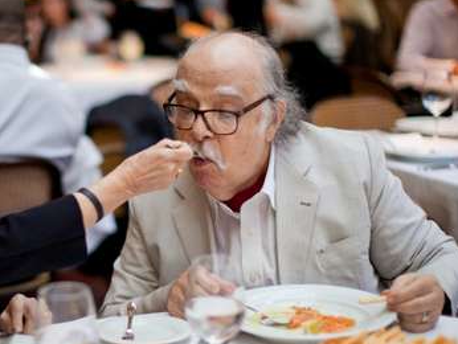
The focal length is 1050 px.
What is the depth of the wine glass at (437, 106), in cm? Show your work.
Edge pixels: (432, 67), (439, 136)
Actual size: about 28.0 cm
Size in pixels = sqrt((439 - 432)^2 + (136 - 67)^2) = 69 px
Depth = focal length * actual size / size in pixels = 1050 * 28.0 / 69 = 426.1 cm
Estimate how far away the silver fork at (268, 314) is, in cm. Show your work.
Edge pixels: (246, 310), (291, 313)
Actual size: about 8.9 cm
Size in pixels = sqrt((291 - 246)^2 + (313 - 310)^2) = 45 px
Depth = focal length * actual size / size in pixels = 1050 * 8.9 / 45 = 207.7 cm
